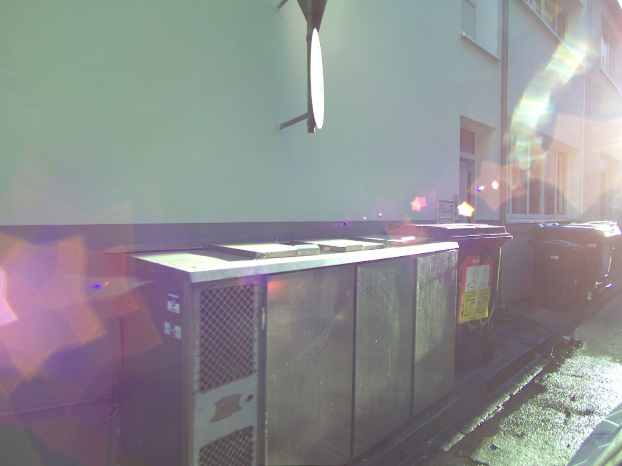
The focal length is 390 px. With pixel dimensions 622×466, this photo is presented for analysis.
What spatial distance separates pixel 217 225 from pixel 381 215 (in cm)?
189

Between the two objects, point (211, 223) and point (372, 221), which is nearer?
point (211, 223)

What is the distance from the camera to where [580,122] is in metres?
9.03

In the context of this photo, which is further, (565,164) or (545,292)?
(565,164)

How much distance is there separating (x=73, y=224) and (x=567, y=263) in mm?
6605

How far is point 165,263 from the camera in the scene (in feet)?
7.62

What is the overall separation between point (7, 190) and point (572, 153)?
11002mm

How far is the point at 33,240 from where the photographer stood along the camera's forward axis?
1932 millimetres

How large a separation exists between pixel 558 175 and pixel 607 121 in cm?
368

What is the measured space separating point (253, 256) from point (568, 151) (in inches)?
382

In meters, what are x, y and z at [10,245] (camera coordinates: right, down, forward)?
(-1.48, 0.06, 1.88)

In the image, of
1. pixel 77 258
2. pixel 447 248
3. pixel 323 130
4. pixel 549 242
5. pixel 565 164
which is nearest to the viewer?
pixel 77 258

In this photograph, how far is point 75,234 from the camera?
2.04m

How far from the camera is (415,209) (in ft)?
14.4

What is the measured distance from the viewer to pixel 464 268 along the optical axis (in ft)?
11.3

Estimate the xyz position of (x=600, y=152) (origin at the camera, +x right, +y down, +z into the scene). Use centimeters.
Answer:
(761, -203, 1025)

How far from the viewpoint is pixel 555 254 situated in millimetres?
6155

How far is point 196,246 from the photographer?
238 centimetres

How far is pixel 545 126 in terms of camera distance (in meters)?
7.34

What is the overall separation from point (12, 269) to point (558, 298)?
6.86m

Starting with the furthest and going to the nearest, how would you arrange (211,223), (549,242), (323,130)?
(549,242), (323,130), (211,223)

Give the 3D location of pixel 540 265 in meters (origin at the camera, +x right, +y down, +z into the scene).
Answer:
(3.71, 0.51, 6.32)

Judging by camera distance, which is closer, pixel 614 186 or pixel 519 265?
pixel 519 265
